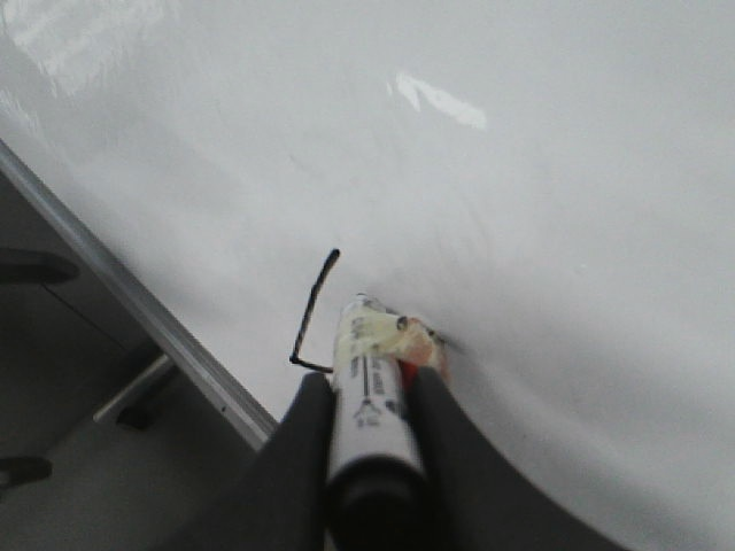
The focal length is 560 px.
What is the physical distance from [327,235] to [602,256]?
0.335 ft

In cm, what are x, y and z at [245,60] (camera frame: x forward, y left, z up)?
(23.1, 5.2, 8.3)

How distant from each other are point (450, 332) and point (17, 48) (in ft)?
1.144

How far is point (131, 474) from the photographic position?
1179 mm

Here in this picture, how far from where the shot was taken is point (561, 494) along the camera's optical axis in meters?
0.173

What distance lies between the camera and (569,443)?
0.553 ft

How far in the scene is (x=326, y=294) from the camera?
222mm

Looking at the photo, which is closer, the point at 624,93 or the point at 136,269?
the point at 624,93

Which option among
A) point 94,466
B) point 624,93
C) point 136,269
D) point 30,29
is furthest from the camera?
point 94,466

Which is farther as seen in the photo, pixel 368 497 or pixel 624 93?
pixel 624 93

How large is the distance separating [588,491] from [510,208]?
3.41 inches

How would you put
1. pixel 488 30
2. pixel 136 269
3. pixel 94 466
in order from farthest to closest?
pixel 94 466, pixel 136 269, pixel 488 30

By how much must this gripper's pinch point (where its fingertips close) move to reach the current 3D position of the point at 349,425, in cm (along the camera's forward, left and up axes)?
(-2.8, 0.4, 0.6)

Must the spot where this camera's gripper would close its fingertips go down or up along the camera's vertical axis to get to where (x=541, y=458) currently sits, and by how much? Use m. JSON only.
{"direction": "down", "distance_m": 0.029}

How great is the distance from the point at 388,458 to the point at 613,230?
10.3cm

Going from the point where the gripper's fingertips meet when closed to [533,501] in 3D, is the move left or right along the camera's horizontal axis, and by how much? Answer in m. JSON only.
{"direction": "right", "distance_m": 0.019}

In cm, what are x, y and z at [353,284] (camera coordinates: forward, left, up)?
(21.3, 0.7, -0.8)

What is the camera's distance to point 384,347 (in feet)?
0.384

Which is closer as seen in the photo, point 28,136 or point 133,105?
point 133,105

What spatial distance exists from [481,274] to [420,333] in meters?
0.061

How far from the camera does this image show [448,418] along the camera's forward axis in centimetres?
9.2

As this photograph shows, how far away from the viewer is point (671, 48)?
13.7 cm

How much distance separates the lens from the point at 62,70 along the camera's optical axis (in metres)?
0.330

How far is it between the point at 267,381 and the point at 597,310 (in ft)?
0.492

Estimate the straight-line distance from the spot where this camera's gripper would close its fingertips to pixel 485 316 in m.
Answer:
0.074

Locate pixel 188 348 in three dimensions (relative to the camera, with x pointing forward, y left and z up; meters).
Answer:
(0.284, 0.092, -0.043)

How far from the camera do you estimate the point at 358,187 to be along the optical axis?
0.670 feet
